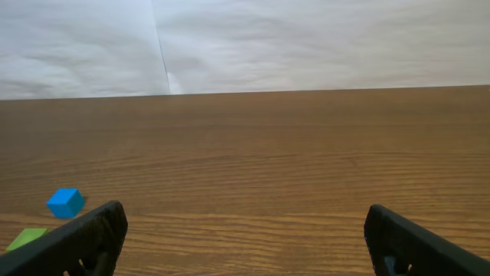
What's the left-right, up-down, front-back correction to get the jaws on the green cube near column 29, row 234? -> 23.4 centimeters left, 14.2 centimeters down, 11.1 centimeters forward
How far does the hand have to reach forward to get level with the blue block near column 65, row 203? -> about 15.8 centimeters
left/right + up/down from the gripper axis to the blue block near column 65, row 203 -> 22.5 centimeters left, 14.2 centimeters down
